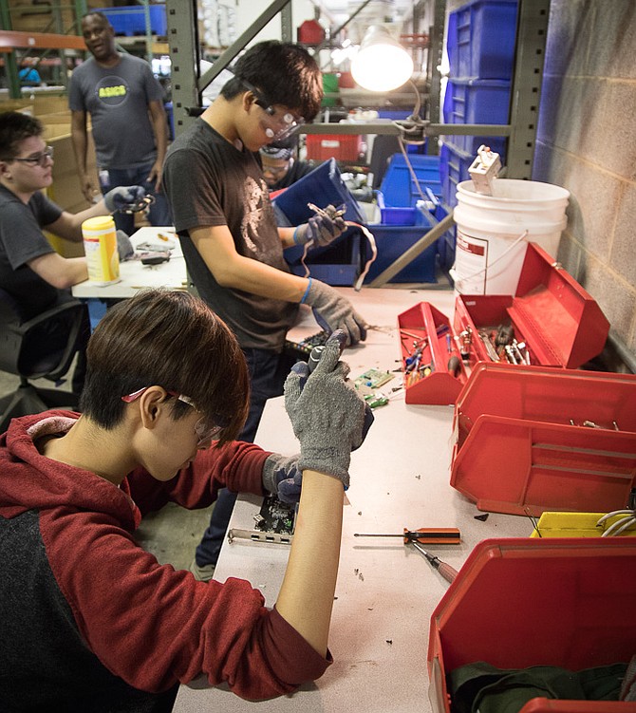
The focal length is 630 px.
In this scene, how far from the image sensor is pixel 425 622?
86cm

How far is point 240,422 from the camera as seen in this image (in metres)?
0.92

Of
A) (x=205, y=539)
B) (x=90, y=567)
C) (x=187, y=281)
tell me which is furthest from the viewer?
(x=187, y=281)

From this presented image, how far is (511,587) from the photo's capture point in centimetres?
74

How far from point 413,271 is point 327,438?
1753mm

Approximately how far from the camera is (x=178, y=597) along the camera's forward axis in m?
0.73

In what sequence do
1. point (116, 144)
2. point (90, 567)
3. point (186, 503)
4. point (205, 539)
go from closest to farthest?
point (90, 567) < point (186, 503) < point (205, 539) < point (116, 144)

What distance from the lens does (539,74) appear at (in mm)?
1845

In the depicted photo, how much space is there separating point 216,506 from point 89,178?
3290 mm

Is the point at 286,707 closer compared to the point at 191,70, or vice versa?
the point at 286,707

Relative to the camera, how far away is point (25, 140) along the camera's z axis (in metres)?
2.23

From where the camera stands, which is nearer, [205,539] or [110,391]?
[110,391]

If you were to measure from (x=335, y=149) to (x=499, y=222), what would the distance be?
3.10 m

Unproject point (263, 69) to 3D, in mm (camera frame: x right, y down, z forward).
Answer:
(-128, -673, 1474)

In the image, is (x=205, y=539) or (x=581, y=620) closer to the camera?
(x=581, y=620)

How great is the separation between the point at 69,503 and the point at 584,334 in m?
1.02

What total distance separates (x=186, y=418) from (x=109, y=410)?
4.0 inches

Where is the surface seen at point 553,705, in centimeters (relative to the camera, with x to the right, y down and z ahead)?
(21, 30, 55)

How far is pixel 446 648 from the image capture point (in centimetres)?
76

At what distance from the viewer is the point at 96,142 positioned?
12.8 feet

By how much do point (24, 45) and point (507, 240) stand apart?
3886mm

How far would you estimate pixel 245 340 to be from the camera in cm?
168

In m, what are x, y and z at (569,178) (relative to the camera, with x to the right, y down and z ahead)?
(0.72, -0.51, 1.81)
